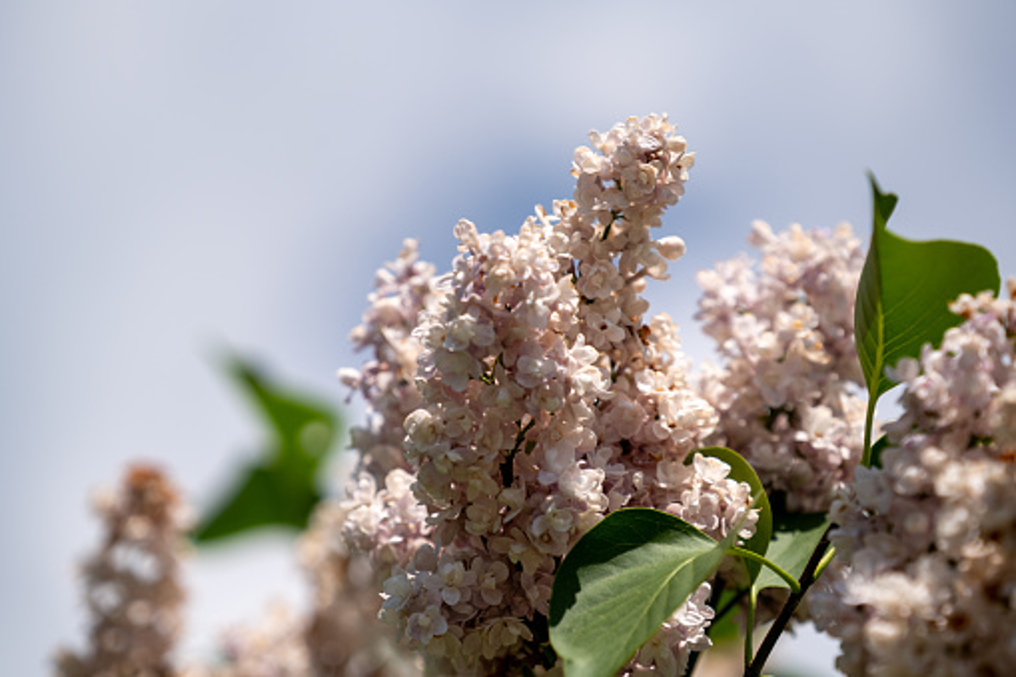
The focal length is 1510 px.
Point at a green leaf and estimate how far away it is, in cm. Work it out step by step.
Location: (909, 296)
Opposite edges: (863, 462), (933, 240)
Apparent span = sqrt((933 - 863)^2 + (462 - 240)^2) = 233 px
Physical span ≈ 6.5 cm
Depth = focal length * physical span / apparent span = 1510 * 6.5 / 233 = 42.1 cm
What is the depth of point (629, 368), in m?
0.467
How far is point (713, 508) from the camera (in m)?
0.448
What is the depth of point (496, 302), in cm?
43.3
